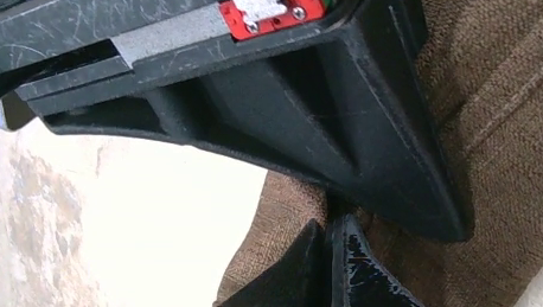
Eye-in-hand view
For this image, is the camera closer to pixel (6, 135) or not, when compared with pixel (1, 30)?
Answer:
No
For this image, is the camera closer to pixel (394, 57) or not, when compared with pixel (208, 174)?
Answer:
Yes
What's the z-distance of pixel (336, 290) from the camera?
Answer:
9.8 cm
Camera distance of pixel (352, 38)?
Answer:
9.5 cm
